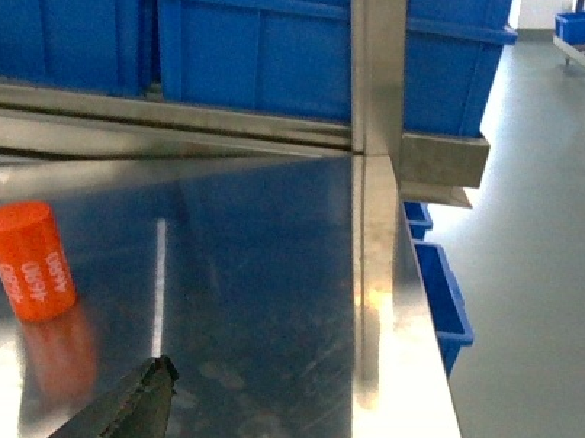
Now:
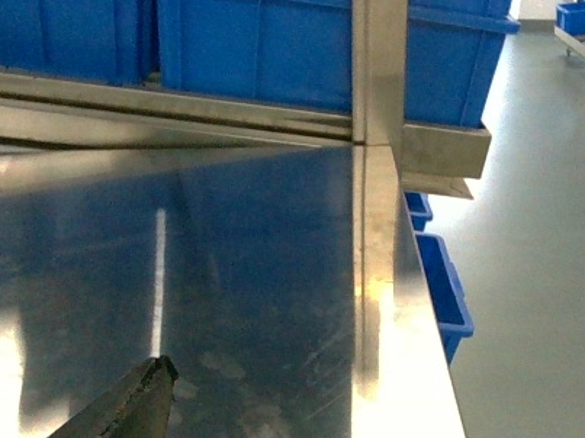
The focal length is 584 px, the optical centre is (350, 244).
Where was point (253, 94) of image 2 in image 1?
[253, 105]
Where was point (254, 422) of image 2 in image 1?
[253, 432]
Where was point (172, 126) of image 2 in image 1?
[172, 137]
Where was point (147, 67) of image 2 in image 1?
[148, 78]
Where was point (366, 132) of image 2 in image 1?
[365, 142]
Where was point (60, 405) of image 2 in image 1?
[59, 414]
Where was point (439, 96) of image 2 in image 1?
[437, 106]
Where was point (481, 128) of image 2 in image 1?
[479, 137]
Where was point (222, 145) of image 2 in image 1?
[222, 155]
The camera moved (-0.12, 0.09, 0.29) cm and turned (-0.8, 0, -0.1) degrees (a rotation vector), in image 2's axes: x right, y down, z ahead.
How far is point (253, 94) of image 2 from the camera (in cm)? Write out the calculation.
Same point in image 1: (253, 105)
Lens distortion: small
Corrected for the turn = (253, 105) rotated by (0.8, 0, 0.1) degrees = (253, 96)
Shift in y = 96 - 94 = 2 px, too small to triangulate
Estimated depth ~ 80.7 cm
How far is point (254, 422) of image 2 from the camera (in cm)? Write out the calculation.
Same point in image 1: (253, 432)
Lens distortion: small
Corrected for the turn = (253, 432) rotated by (0.8, 0, 0.1) degrees = (253, 423)
Shift in x = 253 - 254 = -1 px, too small to triangulate
Estimated depth ~ 35.9 cm
